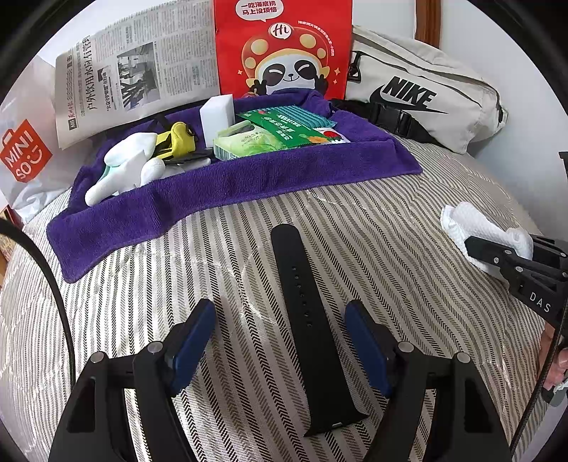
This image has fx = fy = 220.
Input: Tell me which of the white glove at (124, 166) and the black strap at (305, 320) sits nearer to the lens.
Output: black strap
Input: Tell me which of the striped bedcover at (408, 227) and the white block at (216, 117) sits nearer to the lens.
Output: striped bedcover
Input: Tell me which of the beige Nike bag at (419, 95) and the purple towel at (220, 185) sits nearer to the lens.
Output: purple towel
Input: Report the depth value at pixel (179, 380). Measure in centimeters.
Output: 6.3
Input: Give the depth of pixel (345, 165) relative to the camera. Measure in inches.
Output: 7.1
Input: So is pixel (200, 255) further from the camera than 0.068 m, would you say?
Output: yes
